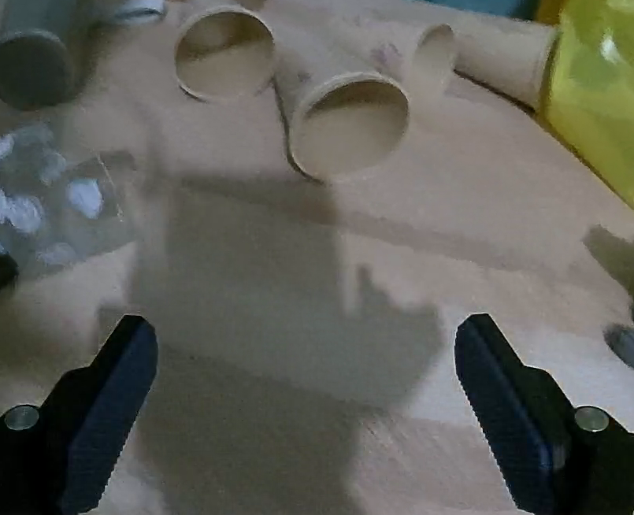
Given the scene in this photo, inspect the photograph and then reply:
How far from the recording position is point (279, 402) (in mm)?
203

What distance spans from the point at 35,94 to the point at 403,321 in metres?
0.291

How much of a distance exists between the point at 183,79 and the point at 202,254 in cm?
13.9

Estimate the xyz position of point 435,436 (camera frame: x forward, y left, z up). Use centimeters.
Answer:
(19.7, -5.1, -7.9)

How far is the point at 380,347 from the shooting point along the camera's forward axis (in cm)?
22.3

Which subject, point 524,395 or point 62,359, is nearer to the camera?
point 524,395

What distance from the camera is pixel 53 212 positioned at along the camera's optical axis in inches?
6.46

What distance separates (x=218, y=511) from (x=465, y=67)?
1.134 ft

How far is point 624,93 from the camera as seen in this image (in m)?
0.274

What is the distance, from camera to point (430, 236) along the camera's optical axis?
26.4 cm

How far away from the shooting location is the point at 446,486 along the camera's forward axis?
18.3 centimetres

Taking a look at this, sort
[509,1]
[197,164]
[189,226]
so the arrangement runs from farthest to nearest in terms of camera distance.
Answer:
[509,1] → [197,164] → [189,226]

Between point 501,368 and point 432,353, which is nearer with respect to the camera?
point 501,368

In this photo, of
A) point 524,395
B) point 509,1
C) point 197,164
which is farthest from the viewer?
point 509,1

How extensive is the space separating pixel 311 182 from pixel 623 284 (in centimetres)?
20.0

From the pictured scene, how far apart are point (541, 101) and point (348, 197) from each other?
0.587 feet

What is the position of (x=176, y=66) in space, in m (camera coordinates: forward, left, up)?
(0.299, 0.095, 0.127)

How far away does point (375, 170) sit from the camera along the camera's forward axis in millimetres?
291

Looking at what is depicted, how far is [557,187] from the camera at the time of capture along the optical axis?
0.297 m

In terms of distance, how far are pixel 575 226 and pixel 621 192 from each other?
0.059m

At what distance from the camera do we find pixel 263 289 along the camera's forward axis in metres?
0.237

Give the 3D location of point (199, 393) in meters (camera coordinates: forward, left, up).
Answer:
(0.202, 0.050, -0.060)
